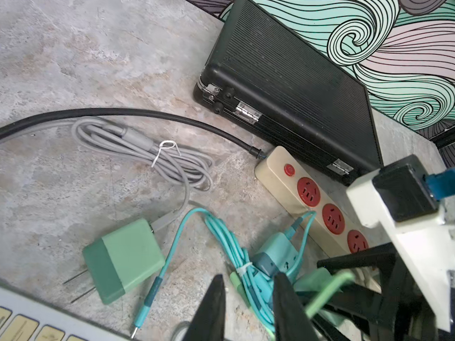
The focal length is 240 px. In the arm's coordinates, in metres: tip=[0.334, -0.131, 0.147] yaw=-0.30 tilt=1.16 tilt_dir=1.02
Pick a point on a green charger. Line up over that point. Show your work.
Green charger: pixel (124, 256)
Spot straight below the gripper: (166, 304)
Gap right in the image ≈ -0.042 m
Gap up in the image ≈ 0.026 m
Image right, in the arm's axes = (cos(yaw), sin(yaw)) = (cos(-0.30), sin(-0.30)) = (0.955, -0.296)
Image up, in the arm's axes = (-sin(yaw), cos(yaw)) = (0.296, 0.955)
Move = gap right × image right + gap up × image up = -0.042 × (0.955, -0.296) + 0.026 × (0.296, 0.955) = (-0.032, 0.037) m
Goal = tip + move = (0.334, -0.131) + (-0.032, 0.037) = (0.302, -0.094) m
Length of the move = √((-0.032)² + 0.037²) = 0.049 m
Lined up already (within 0.02 m)? 0.049 ≥ 0.02, so no
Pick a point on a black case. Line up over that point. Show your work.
Black case: pixel (269, 82)
Spot straight below the gripper: (166, 304)
Gap right in the image ≈ 0.070 m
Gap up in the image ≈ 0.226 m
Image right, in the arm's axes = (cos(yaw), sin(yaw)) = (cos(-0.30), sin(-0.30)) = (0.955, -0.296)
Image up, in the arm's axes = (-sin(yaw), cos(yaw)) = (0.296, 0.955)
Move = gap right × image right + gap up × image up = 0.070 × (0.955, -0.296) + 0.226 × (0.296, 0.955) = (0.134, 0.195) m
Goal = tip + move = (0.334, -0.131) + (0.134, 0.195) = (0.468, 0.064) m
Length of the move = √(0.134² + 0.195²) = 0.237 m
Lined up already (within 0.02 m)? 0.237 ≥ 0.02, so no
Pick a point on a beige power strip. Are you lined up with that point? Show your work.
Beige power strip: pixel (339, 237)
Spot straight below the gripper: (166, 304)
Gap right in the image ≈ 0.188 m
Gap up in the image ≈ 0.069 m
Image right, in the arm's axes = (cos(yaw), sin(yaw)) = (cos(-0.30), sin(-0.30)) = (0.955, -0.296)
Image up, in the arm's axes = (-sin(yaw), cos(yaw)) = (0.296, 0.955)
Move = gap right × image right + gap up × image up = 0.188 × (0.955, -0.296) + 0.069 × (0.296, 0.955) = (0.200, 0.010) m
Goal = tip + move = (0.334, -0.131) + (0.200, 0.010) = (0.534, -0.121) m
Length of the move = √(0.200² + 0.010²) = 0.200 m
Lined up (within 0.02 m)? 0.200 ≥ 0.02, so no
